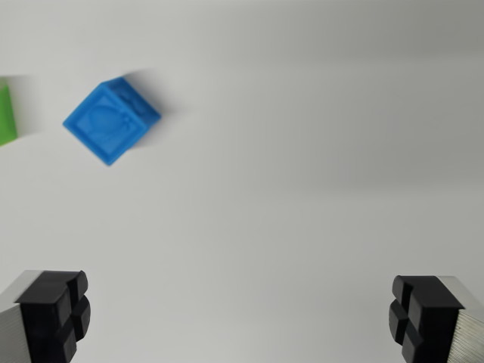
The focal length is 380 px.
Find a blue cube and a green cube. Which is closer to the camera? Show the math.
Blue cube: at (115, 116), depth ~ 33.4 cm
Green cube: at (7, 122), depth ~ 37.9 cm
Comparison: 33.4 < 37.9
Answer: blue cube
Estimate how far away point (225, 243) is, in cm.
43.0
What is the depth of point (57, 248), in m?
0.437
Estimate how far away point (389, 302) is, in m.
0.453
